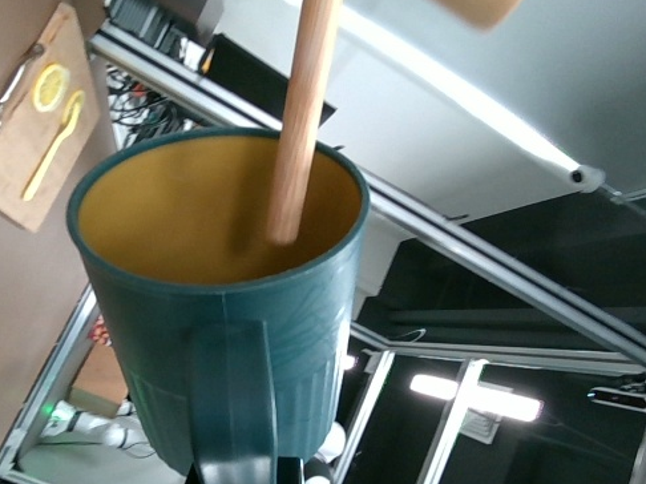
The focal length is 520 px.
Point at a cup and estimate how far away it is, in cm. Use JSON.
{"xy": [222, 297], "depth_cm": 10.9}
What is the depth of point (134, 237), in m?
0.158
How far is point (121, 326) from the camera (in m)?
0.125
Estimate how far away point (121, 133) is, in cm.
122.6
